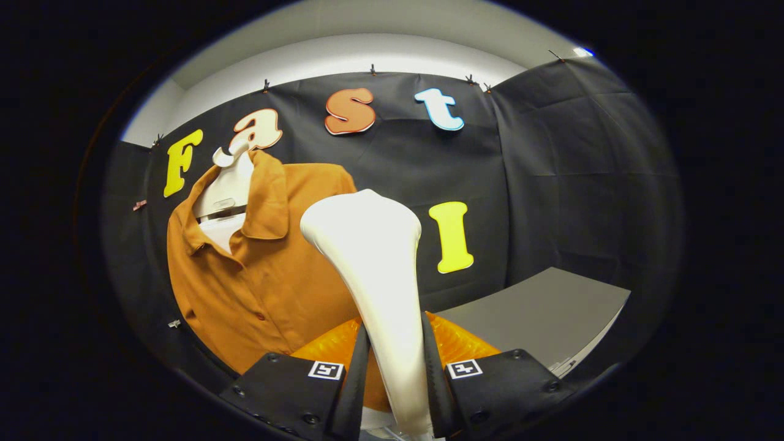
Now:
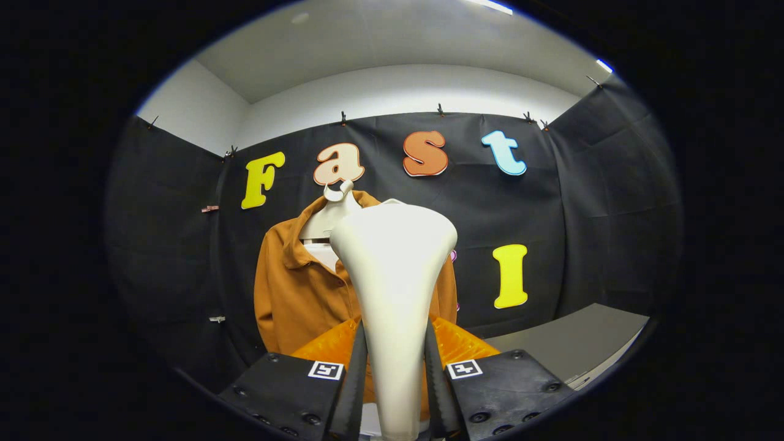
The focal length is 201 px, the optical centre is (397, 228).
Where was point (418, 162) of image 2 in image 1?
[342, 119]
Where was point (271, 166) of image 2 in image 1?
[189, 146]
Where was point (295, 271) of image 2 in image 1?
[195, 258]
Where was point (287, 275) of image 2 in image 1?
[191, 263]
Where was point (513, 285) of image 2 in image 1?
[456, 247]
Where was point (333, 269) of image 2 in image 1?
[228, 250]
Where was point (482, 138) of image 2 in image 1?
[416, 95]
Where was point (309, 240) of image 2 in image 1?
[204, 217]
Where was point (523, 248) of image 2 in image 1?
[462, 206]
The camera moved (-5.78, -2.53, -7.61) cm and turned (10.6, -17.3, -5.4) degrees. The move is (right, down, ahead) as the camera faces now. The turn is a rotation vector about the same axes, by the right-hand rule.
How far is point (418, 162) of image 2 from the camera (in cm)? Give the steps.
In image 1: (342, 119)
Lens distortion: too large to triangulate
Estimated depth ≈ 82.5 cm
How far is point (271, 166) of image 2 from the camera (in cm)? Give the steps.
In image 1: (189, 146)
Lens distortion: too large to triangulate
Estimated depth ≈ 83.9 cm
